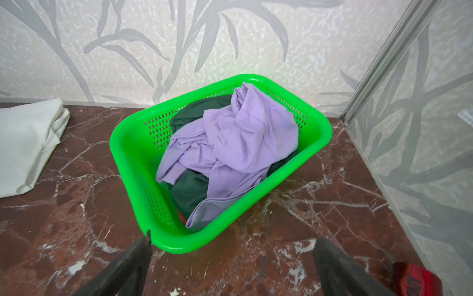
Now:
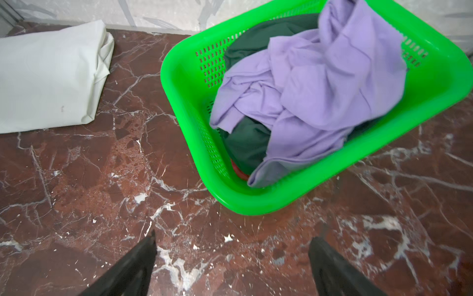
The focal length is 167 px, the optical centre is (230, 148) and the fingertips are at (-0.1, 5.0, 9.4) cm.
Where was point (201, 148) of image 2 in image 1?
[142, 199]
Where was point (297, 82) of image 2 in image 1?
[223, 139]
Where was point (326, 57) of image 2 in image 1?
[236, 122]
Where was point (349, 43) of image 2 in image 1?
[247, 113]
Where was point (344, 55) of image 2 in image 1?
[246, 121]
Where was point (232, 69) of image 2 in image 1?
[176, 133]
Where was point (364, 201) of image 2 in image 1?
[293, 229]
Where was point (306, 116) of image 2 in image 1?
[232, 163]
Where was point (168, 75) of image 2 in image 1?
[117, 140]
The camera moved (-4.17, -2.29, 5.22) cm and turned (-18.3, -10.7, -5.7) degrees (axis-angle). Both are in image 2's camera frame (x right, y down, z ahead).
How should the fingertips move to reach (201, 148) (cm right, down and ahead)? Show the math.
Match in image 1: (142, 199)
Lens distortion: small
Corrected for the turn = (142, 199) rotated by (18.3, 10.7, 5.7) degrees = (180, 136)
Shift in x = 180 - 201 = -21 px
Pixels from centre = 180 - 230 = -50 px
Depth = (focal length × move right - pixels from centre × move ahead) / shift = (167 × (-4.17) - (-50) × 5.22) / (-21) = (-696.39 - (-261)) / (-21) = -435.39 / (-21) = 20.7 cm
Right of the camera = (x - centre x) × depth / focal length = (201 - 230) × 20.7 / 167 = -3.6 cm
Down from the camera = (y - centre y) × depth / focal length = (148 - 148) × 20.7 / 167 = 0.0 cm
Offset = (right, down, depth) - fingertips = (-3.6, 0.0, 20.7) - (-0.1, 5.0, 9.4) = (-3.5, -5.0, 11.3) cm
Would closing now pinch that exact spot? no
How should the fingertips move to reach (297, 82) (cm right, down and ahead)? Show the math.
Match in image 1: (223, 139)
Lens distortion: small
Corrected for the turn = (223, 139) rotated by (18.3, 10.7, 5.7) degrees = (259, 83)
Shift in x = 259 - 297 = -38 px
Pixels from centre = 259 - 230 = 29 px
Depth = (focal length × move right - pixels from centre × move ahead) / shift = (167 × (-4.17) - 29 × 5.22) / (-38) = (-696.39 - 151.38) / (-38) = -847.77 / (-38) = 22.3 cm
Right of the camera ≈ 9.1 cm
Down from the camera ≈ -8.4 cm
Offset = (right, down, depth) - fingertips = (9.1, -8.4, 22.3) - (-0.1, 5.0, 9.4) = (9.2, -13.4, 12.9) cm
Would closing now pinch that exact spot? no
